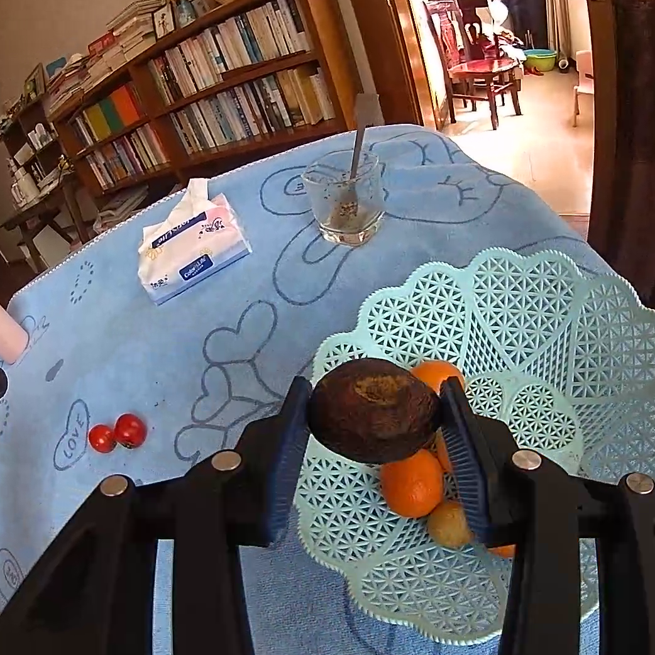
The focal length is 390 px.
> Ignore everything else; how wide is the round dark brown fruit at pixel (x=371, y=411)?
Something like 1.5 in.
> closer to camera: the mint lattice fruit basket at pixel (x=560, y=354) or the round dark brown fruit at pixel (x=371, y=411)?
The round dark brown fruit, it seems.
